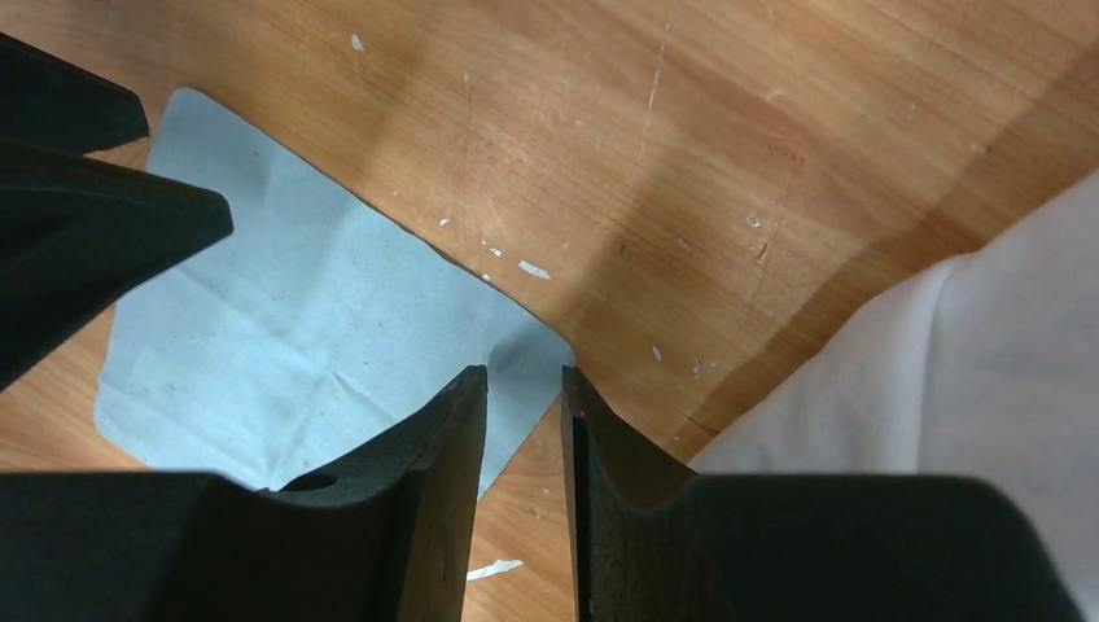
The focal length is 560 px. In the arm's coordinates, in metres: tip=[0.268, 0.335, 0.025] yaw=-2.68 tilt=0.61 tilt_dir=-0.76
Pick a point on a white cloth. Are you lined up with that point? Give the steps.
White cloth: at (948, 388)
Where the gripper would land if lowered vertically: (527, 372)
Error right in the image ≈ 0.086 m
Error up in the image ≈ 0.020 m (measured parallel to the ground, though from here the point appears below the landing spot)
Image right, in the arm's axes = (cos(yaw), sin(yaw)) = (cos(-2.68), sin(-2.68)) = (-0.895, -0.445)
Image up, in the arm's axes = (-sin(yaw), cos(yaw)) = (0.445, -0.895)
Move = error right × image right + error up × image up = 0.086 × (-0.895, -0.445) + 0.020 × (0.445, -0.895) = (-0.068, -0.056) m
New position = tip + move = (0.268, 0.335) + (-0.068, -0.056) = (0.200, 0.279) m
Length of the move = √((-0.068)² + (-0.056)²) = 0.088 m
Lined up (within 0.02 m)? 0.088 ≥ 0.02, so no
